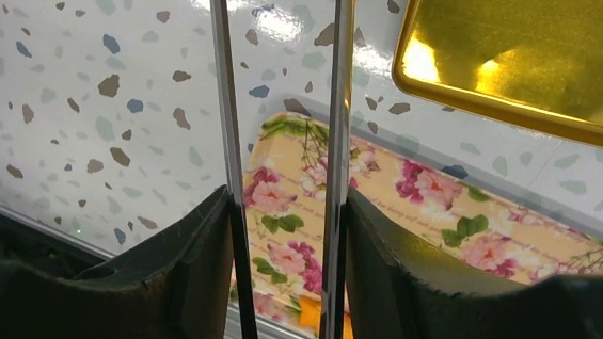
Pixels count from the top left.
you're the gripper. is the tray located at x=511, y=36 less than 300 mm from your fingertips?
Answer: yes
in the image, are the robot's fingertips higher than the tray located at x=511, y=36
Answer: no
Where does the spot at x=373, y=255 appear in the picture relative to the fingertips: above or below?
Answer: below
